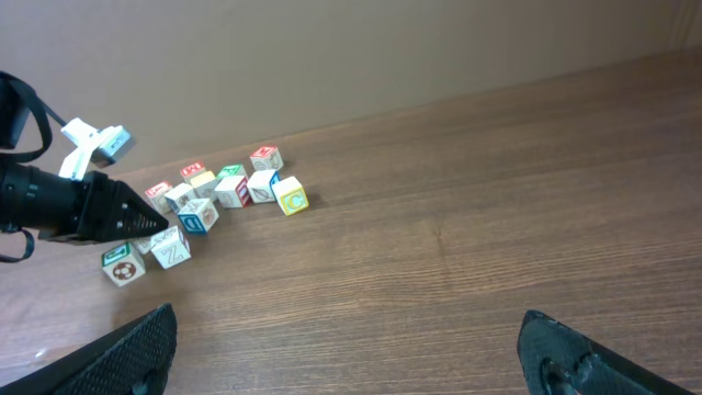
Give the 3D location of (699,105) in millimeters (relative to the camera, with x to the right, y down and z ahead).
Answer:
(409, -105, 411)

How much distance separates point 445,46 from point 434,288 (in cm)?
39.9

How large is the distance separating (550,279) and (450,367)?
10.6cm

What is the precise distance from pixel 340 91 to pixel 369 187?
0.218 meters

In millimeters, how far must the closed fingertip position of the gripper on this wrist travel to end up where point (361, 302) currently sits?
204

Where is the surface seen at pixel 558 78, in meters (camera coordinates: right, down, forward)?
(0.333, -0.186, 0.556)

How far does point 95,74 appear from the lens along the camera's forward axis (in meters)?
0.548

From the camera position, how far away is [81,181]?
1.112 ft

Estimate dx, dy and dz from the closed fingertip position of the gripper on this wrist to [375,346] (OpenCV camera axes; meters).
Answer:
(0.021, 0.074, 0.163)

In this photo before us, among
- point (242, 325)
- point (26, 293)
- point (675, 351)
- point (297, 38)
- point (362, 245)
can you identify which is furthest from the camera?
point (297, 38)

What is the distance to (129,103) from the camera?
1.891ft

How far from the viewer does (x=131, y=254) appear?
371mm

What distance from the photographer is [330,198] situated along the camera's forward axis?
0.426 meters

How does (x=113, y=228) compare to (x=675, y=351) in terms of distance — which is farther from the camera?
(x=113, y=228)

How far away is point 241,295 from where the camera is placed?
1.075 ft

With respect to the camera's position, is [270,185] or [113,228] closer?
[113,228]

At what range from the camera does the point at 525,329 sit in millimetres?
91

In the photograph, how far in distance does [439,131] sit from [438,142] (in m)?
0.033

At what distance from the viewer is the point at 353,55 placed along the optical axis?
0.543 metres

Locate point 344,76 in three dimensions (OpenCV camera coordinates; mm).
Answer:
(-4, -189, 560)

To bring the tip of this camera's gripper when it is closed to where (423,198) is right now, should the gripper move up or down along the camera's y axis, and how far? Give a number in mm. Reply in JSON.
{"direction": "up", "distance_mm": 33}

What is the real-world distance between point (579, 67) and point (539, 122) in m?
0.188

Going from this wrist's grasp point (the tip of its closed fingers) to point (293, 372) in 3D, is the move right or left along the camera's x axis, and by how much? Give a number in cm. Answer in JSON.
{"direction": "left", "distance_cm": 3.9}

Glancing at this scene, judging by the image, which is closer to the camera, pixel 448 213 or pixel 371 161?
pixel 448 213

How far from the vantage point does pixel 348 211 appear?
39.7 cm

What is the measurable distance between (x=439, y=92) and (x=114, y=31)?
49.9 cm

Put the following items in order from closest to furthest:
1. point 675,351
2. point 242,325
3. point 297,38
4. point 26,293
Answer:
1. point 675,351
2. point 242,325
3. point 26,293
4. point 297,38
